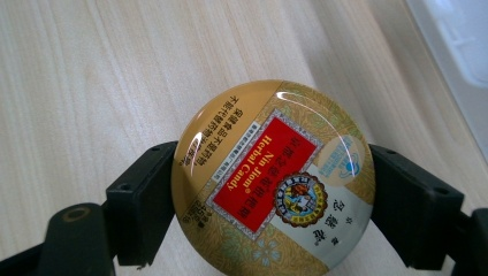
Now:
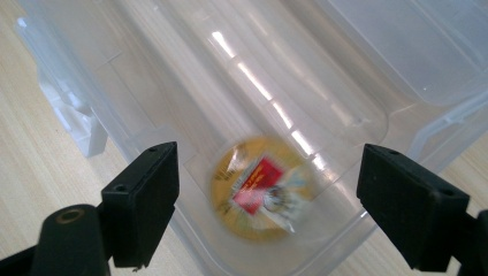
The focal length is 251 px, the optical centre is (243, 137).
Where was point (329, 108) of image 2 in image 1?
out of view
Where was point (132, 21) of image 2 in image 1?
out of view
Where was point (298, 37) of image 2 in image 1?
out of view
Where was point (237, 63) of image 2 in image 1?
out of view
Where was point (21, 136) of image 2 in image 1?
[220, 25]
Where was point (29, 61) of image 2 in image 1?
out of view
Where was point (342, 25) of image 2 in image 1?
out of view
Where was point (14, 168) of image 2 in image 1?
[202, 72]
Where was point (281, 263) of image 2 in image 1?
out of view
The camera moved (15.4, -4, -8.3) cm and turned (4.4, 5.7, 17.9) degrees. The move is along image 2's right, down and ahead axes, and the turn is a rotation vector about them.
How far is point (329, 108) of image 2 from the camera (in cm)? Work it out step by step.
Same point in image 1: out of view, so can't triangulate
Estimated depth ≈ 23.0 cm
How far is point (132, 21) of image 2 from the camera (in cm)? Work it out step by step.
Same point in image 1: out of view, so can't triangulate
Estimated depth ≈ 24.6 cm
